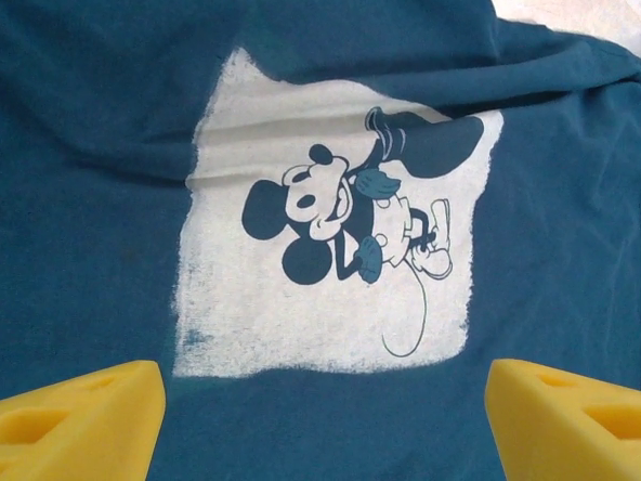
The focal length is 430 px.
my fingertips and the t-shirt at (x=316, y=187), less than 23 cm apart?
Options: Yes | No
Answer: Yes
